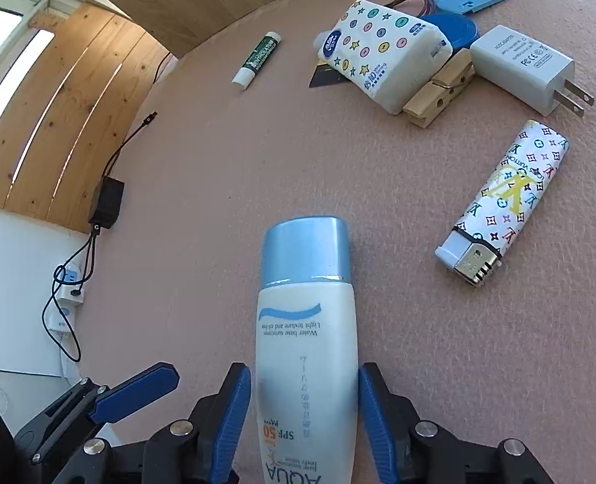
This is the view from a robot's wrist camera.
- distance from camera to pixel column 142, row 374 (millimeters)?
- Pixel column 142, row 374 appears at a camera distance of 138 millimeters.
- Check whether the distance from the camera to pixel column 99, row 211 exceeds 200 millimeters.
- Yes
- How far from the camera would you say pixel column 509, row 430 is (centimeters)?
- From the lens, pixel column 509, row 430 is about 7.6 centimeters away.
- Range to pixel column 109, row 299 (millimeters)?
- The estimated depth of pixel column 109, row 299 from the camera is 315 millimeters.
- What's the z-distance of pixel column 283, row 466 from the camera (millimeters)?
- In camera coordinates, pixel column 283, row 466 has a depth of 99 millimeters.
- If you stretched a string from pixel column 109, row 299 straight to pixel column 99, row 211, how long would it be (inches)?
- The actual distance between pixel column 109, row 299 and pixel column 99, row 211 is close to 4.8 inches.
